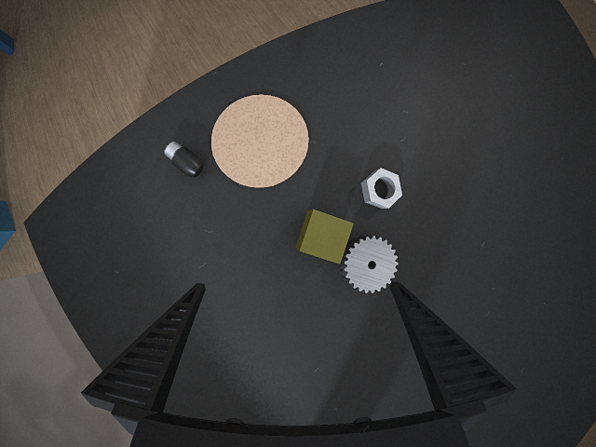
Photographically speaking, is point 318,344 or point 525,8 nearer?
point 318,344

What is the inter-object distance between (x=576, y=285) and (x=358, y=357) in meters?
0.40

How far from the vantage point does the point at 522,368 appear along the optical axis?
0.29 metres

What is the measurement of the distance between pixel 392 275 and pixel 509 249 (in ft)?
0.59

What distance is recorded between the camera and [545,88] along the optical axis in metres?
0.29

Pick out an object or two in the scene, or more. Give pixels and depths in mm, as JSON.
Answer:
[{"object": "coaster", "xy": [260, 141], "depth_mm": 249}, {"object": "gear", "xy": [360, 260], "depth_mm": 241}, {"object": "plug", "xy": [183, 159], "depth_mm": 227}, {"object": "nut", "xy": [390, 184], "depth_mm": 256}, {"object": "cube", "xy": [324, 236], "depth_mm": 224}]

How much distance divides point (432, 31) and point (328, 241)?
29.5 cm

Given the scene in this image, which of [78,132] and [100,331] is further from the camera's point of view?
[78,132]

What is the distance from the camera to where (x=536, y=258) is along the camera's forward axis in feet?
0.94

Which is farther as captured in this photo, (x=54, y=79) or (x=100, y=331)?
(x=54, y=79)

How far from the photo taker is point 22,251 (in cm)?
80.8

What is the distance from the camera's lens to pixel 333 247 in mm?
225

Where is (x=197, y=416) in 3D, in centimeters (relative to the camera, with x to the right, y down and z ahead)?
(-10.9, 21.0, 24.7)

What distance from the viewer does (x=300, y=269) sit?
257 millimetres

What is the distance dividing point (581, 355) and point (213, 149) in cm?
70.8

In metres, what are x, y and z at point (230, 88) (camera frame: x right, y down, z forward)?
(-0.065, -0.131, 0.249)

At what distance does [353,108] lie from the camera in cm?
26.1

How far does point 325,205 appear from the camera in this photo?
259 mm
